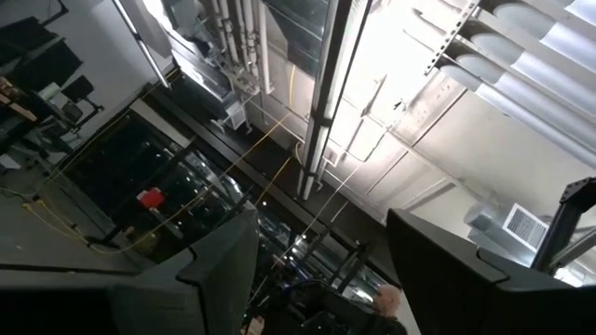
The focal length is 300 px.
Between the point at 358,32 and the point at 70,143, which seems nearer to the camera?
the point at 358,32

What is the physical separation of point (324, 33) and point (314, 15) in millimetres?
248

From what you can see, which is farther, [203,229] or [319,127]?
[203,229]

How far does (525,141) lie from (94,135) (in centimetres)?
578.8

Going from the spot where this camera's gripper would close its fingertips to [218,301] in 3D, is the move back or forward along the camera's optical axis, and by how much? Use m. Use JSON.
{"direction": "back", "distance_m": 0.043}

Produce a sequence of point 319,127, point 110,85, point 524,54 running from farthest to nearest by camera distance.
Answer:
1. point 110,85
2. point 319,127
3. point 524,54

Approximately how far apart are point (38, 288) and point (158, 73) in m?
5.558

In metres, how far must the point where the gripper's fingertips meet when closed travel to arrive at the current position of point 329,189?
4.995

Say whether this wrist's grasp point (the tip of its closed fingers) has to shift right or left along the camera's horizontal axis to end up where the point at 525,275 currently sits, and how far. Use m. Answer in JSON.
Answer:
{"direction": "right", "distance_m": 0.036}

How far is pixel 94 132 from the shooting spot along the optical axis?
4.840m

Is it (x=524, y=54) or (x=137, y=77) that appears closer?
(x=524, y=54)

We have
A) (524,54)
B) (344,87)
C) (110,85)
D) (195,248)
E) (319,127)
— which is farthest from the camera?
(110,85)

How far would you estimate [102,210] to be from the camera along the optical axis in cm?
459.8

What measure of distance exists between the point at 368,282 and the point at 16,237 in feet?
13.810

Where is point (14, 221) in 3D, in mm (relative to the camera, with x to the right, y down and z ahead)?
(-2773, 501, 2902)

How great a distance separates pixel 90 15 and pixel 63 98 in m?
1.083

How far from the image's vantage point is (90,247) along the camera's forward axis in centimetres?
368.0

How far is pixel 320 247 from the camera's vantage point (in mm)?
4749

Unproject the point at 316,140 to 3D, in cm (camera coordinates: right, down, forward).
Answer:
(14.4, -27.0, 268.7)

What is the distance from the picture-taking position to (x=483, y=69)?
4.823 ft

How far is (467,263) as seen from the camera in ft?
0.216

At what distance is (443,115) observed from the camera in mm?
2489

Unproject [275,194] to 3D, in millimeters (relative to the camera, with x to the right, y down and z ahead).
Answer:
(-406, 401, 4956)

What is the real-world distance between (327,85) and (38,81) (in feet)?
11.551

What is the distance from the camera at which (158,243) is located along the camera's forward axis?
4.488 meters

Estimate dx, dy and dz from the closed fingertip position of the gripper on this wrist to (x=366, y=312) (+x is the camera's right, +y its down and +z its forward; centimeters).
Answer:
(11.1, 24.0, 43.9)

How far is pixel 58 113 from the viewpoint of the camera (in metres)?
3.522
